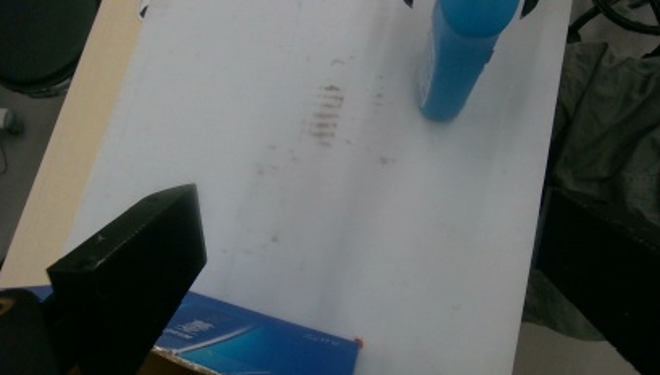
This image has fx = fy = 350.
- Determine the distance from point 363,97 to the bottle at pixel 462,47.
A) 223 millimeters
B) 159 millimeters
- B) 159 millimeters
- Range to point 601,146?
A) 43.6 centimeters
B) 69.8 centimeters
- A) 43.6 centimeters
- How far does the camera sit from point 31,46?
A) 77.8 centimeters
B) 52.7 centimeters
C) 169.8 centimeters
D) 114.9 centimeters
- A) 77.8 centimeters
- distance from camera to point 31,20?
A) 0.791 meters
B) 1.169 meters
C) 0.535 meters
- A) 0.791 meters
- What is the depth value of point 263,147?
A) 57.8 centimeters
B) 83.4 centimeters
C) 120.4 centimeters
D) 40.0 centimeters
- D) 40.0 centimeters
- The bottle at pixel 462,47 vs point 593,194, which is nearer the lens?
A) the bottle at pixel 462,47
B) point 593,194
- A) the bottle at pixel 462,47
